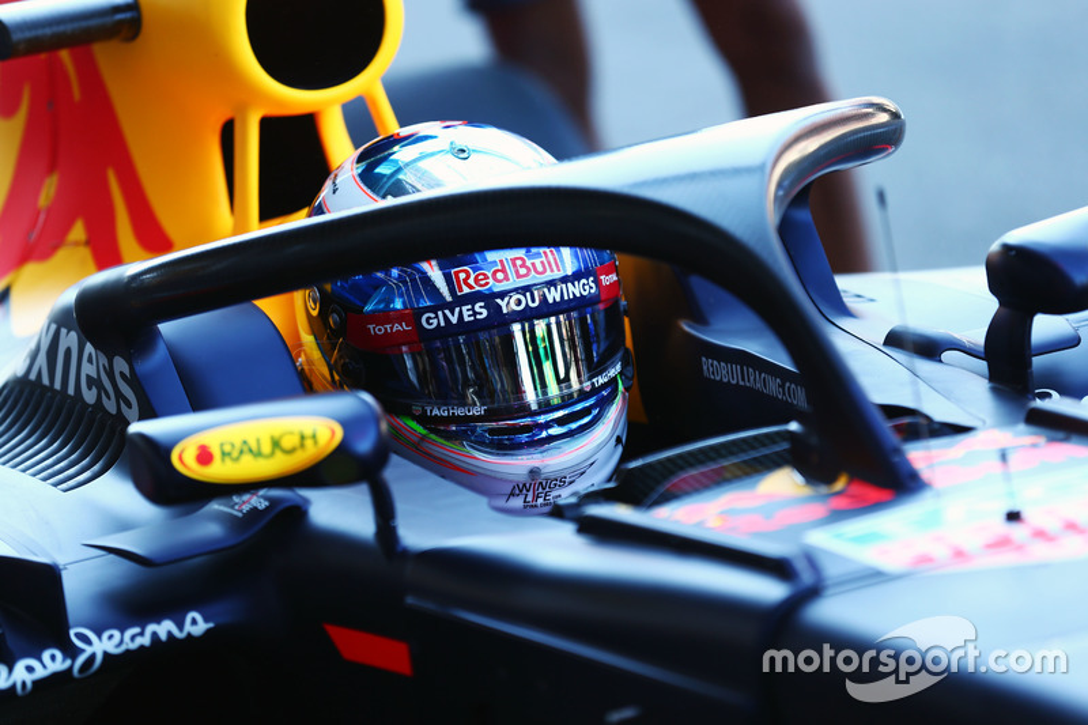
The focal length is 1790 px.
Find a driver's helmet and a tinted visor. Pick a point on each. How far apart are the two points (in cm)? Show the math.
Driver's helmet: at (476, 335), depth ≈ 140.7 cm
Tinted visor: at (501, 366), depth ≈ 141.2 cm
Gap across the image ≈ 3.1 cm
Depth gap = 141.2 - 140.7 = 0.5 cm
Total distance = sqrt(gap across the image^2 + depth gap^2) = sqrt(3.1^2 + 0.5^2) = 3.1 cm
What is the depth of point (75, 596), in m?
1.264
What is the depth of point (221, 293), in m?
1.195
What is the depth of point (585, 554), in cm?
112.2
